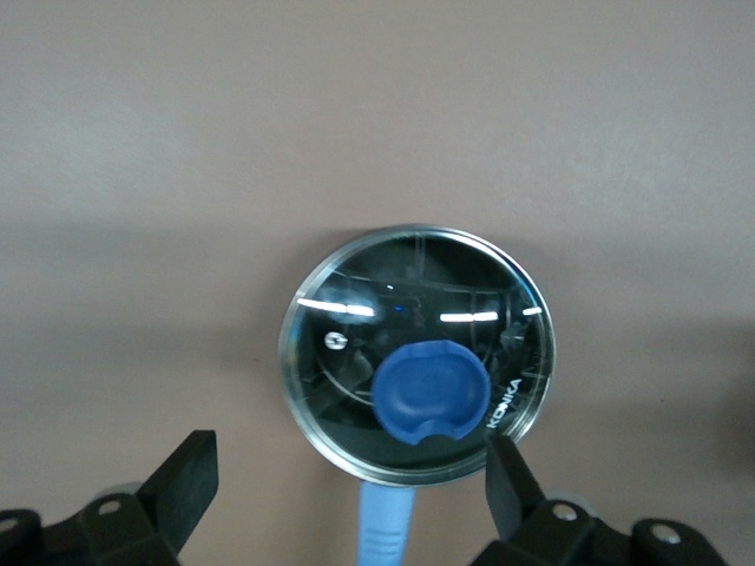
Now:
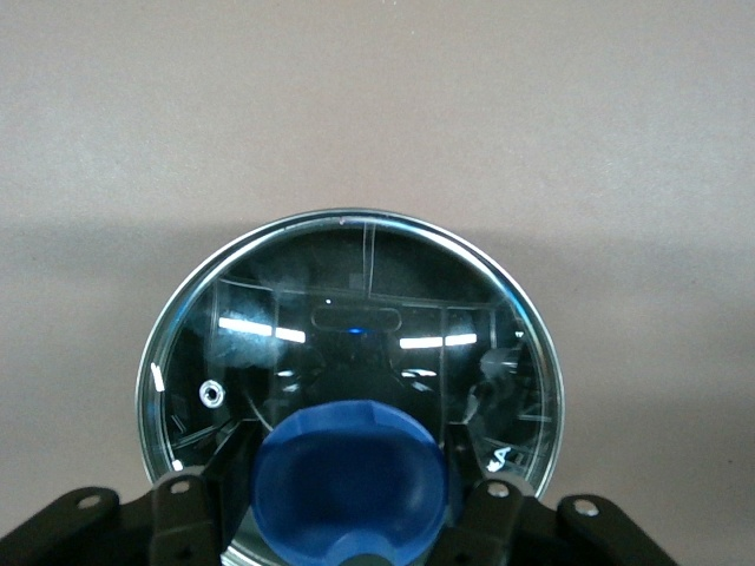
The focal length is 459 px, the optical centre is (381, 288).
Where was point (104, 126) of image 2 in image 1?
[213, 156]
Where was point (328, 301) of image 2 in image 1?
[391, 286]
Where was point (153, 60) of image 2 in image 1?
[252, 109]
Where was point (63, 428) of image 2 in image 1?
[173, 381]
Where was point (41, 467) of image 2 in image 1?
[156, 410]
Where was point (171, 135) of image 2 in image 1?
[263, 163]
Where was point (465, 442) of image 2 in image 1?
on the gripper
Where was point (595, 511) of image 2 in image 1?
on the gripper
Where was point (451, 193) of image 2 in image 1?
[465, 207]
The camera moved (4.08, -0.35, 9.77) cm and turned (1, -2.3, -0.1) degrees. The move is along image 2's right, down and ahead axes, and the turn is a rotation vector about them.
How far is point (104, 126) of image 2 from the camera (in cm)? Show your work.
In image 1: (213, 156)
Lens distortion: small
Without the rotation = (213, 156) rotated by (-1, 2.3, 0.1) degrees = (235, 166)
Shift in x = 235 - 104 = 131 px
Pixels from centre = 235 - 381 = -146 px
Depth = (focal length · move right - pixels from centre · move ahead) / shift = (459 · 4.08 - (-146) · 9.77) / 131 = (1872.72 - (-1426.42)) / 131 = 3299.14 / 131 = 25.2 cm
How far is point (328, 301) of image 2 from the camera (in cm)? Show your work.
In image 1: (391, 286)
Lens distortion: small
Without the rotation = (391, 286) rotated by (-1, 2.3, 0.1) degrees = (409, 294)
Shift in x = 409 - 328 = 81 px
Pixels from centre = 409 - 381 = 28 px
Depth = (focal length · move right - pixels from centre · move ahead) / shift = (459 · 4.08 - 28 · 9.77) / 81 = (1872.72 - 273.56) / 81 = 1599.16 / 81 = 19.7 cm
